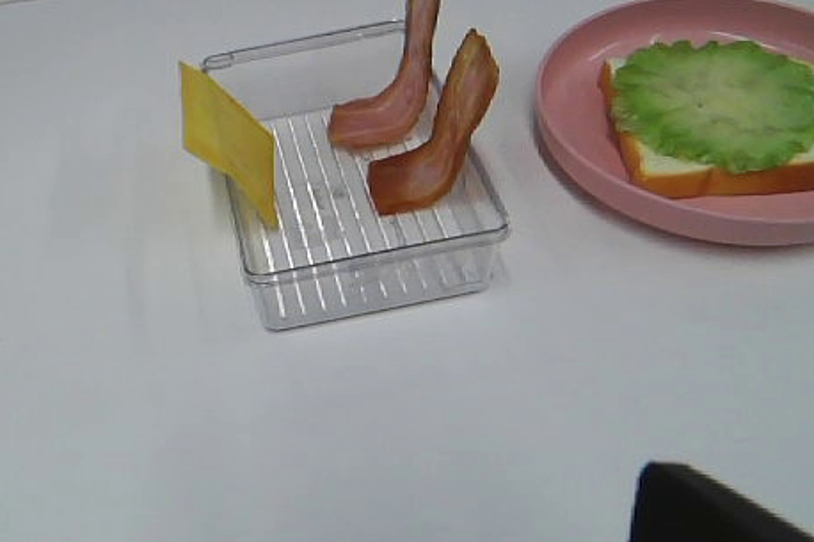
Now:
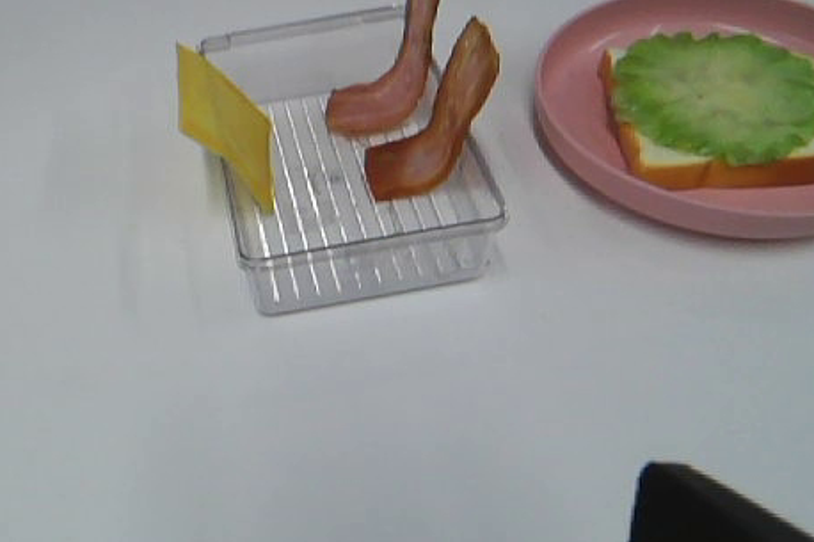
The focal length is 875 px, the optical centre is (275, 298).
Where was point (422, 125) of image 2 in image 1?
[424, 138]
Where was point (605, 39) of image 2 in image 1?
[604, 49]
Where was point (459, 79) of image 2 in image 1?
[459, 91]
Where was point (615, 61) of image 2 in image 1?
[615, 70]
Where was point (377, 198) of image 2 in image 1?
[381, 212]
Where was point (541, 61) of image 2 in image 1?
[540, 72]
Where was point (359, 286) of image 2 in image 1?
[365, 301]
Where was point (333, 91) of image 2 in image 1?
[335, 106]
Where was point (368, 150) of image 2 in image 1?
[371, 164]
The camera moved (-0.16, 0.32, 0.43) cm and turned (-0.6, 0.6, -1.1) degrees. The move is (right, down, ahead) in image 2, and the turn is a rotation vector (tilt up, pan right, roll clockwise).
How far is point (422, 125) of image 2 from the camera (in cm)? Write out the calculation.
Match in image 1: (424, 138)
Lens distortion: small
With the camera's turn undone = (424, 138) rotated by (0.6, -0.6, 1.1) degrees = (418, 132)
Shift in y = 132 - 125 = 7 px, too small to triangulate
Depth ≈ 53.5 cm
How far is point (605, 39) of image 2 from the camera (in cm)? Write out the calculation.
Match in image 1: (604, 49)
Lens distortion: small
With the camera's turn undone = (604, 49) rotated by (0.6, -0.6, 1.1) degrees = (599, 46)
Shift in y = 46 - 39 = 7 px, too small to triangulate
Depth ≈ 56.3 cm
